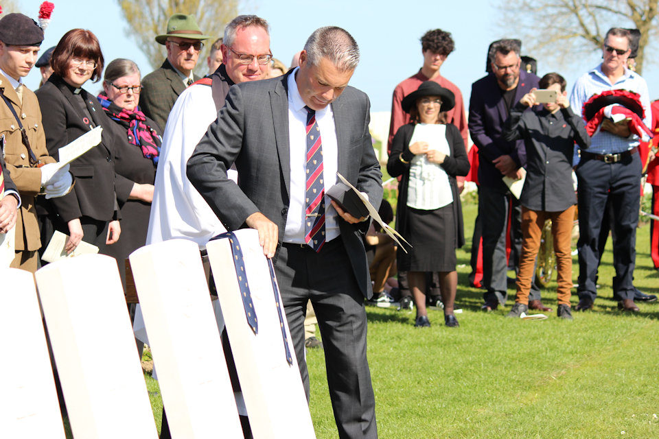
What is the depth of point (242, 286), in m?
4.928
